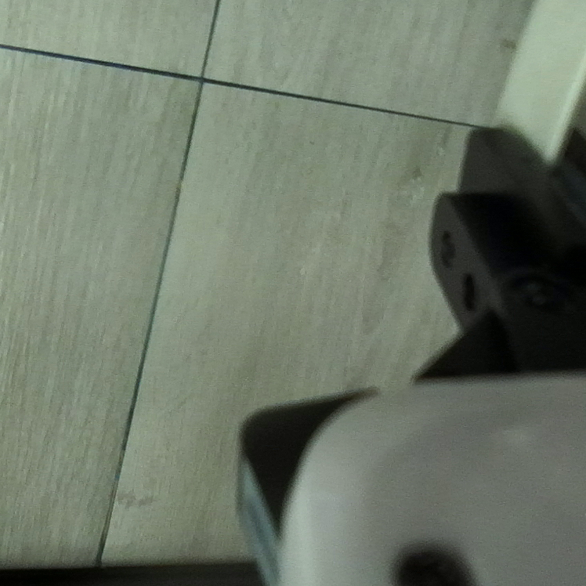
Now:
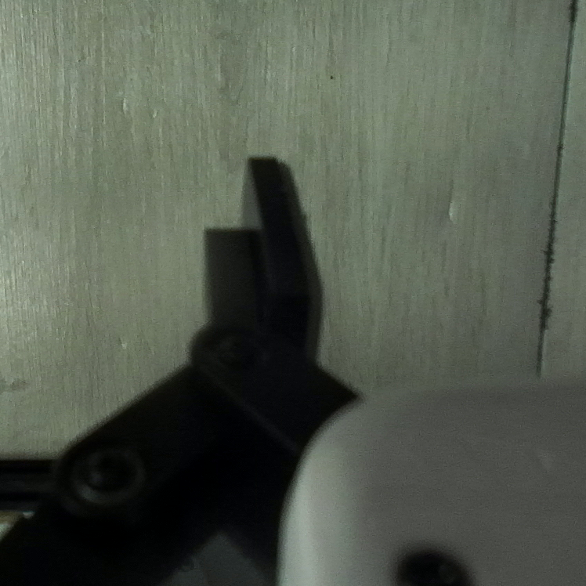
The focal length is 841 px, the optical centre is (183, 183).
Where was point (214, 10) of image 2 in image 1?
[390, 206]
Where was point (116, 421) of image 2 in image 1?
on the gripper
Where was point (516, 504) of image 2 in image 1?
on the gripper
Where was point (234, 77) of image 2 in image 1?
[390, 259]
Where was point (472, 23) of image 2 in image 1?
hidden
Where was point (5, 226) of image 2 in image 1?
[175, 363]
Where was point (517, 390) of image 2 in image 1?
on the gripper
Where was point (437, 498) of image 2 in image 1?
on the gripper
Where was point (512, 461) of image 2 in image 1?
on the gripper
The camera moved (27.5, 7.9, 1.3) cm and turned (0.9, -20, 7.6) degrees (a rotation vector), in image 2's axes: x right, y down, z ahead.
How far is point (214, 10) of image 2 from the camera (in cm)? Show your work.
In image 1: (390, 206)
Lens distortion: small
Corrected for the turn = (390, 206) rotated by (-0.9, 20, -7.6) degrees = (748, 170)
Shift in x = 748 - 214 = 534 px
Pixels from centre = 748 - 183 = 565 px
Depth = (focal length * move right - pixels from centre * move ahead) / shift = (841 * 27.5 - 565 * 1.3) / 534 = (23127.5 - 734.5) / 534 = 22393 / 534 = 41.9 cm
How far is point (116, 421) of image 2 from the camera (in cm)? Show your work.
In image 1: it moves with the camera, so can't triangulate
Depth ~ 10.3 cm
